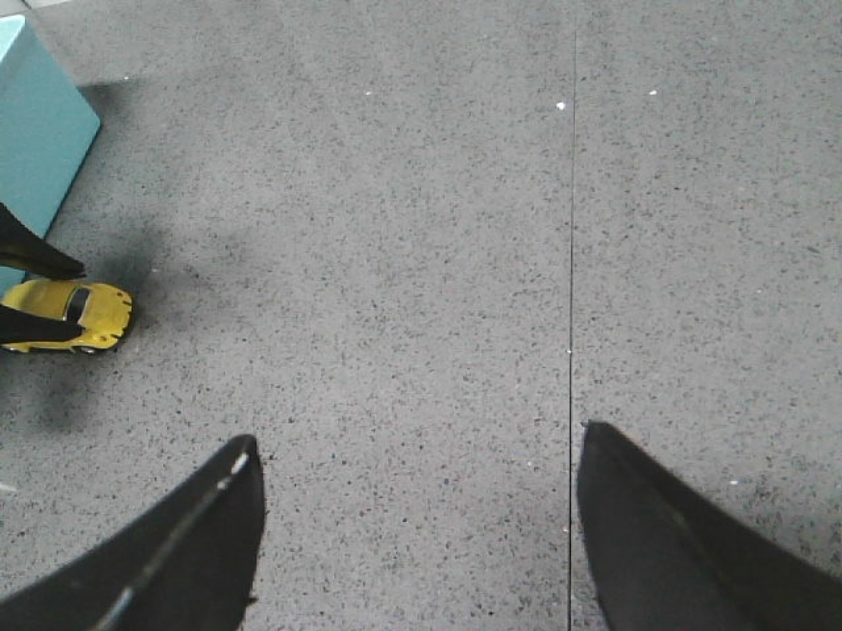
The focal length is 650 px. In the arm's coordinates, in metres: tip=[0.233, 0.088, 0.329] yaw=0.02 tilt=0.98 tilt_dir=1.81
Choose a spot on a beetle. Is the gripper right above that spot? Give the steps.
Beetle: pixel (65, 317)
Where the gripper would land: (589, 630)
Offset right in the picture ≈ -0.289 m
Offset up in the picture ≈ 0.184 m
Picture right, in the arm's axes = (cos(yaw), sin(yaw)) = (cos(0.02), sin(0.02)) = (1.000, 0.020)
Picture up, in the arm's axes = (-sin(yaw), cos(yaw)) = (-0.020, 1.000)
Move = offset right * picture right + offset up * picture up = -0.289 * (1.000, 0.020) + 0.184 * (-0.020, 1.000) = (-0.293, 0.178) m
New position = tip + move = (0.233, 0.088) + (-0.293, 0.178) = (-0.060, 0.266) m
Length of the move = sqrt((-0.293)^2 + 0.178^2) = 0.343 m
Lined up (within 0.02 m)? 0.343 >= 0.02, so no
